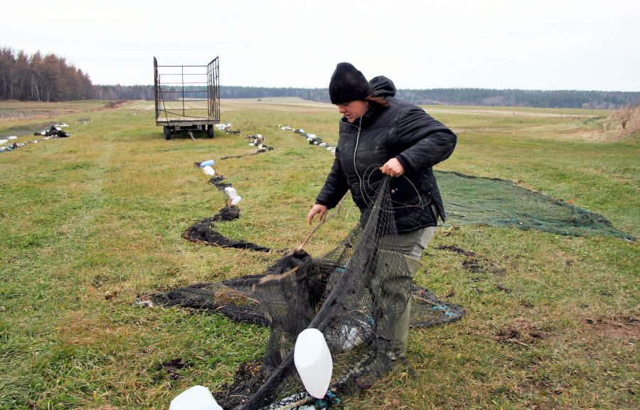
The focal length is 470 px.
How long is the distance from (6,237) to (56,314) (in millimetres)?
2733

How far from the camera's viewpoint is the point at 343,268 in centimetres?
325

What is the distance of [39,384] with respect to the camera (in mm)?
2838

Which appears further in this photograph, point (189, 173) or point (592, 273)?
point (189, 173)

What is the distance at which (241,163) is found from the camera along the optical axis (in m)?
12.0

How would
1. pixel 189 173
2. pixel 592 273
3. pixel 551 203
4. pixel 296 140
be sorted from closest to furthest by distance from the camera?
pixel 592 273 < pixel 551 203 < pixel 189 173 < pixel 296 140

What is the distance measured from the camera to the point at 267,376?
9.60 feet

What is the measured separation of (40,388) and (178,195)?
600 cm

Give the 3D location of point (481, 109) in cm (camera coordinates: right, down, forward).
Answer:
(2636, -1553, 7681)

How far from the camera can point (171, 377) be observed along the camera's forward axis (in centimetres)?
307

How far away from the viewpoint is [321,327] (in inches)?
103

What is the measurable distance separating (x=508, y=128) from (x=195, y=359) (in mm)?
31879

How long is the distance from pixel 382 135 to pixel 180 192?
6.61 m

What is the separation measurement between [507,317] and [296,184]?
5.87m

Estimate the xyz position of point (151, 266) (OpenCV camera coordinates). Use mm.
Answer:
(-1767, 643, 4953)

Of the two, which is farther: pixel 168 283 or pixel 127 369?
pixel 168 283

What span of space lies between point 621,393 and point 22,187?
9.73 metres

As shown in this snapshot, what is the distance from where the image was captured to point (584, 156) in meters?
15.2

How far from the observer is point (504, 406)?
112 inches

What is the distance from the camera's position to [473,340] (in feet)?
11.8

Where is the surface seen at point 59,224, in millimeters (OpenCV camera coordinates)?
(-3600, 275, 6512)

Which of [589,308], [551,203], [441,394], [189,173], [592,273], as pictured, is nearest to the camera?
[441,394]
